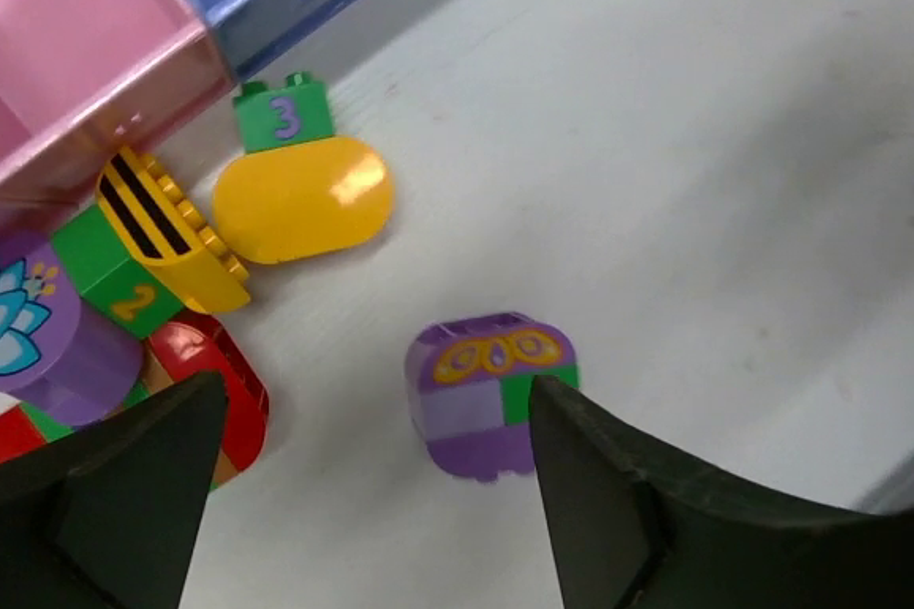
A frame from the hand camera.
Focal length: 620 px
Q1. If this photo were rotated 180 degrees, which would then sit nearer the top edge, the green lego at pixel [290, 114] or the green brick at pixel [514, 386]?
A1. The green brick

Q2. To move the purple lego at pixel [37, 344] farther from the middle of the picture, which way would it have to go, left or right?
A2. Left

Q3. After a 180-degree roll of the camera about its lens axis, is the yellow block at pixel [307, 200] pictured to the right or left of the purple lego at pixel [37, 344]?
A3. Left

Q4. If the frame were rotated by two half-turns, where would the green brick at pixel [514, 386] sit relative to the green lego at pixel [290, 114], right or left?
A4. Right

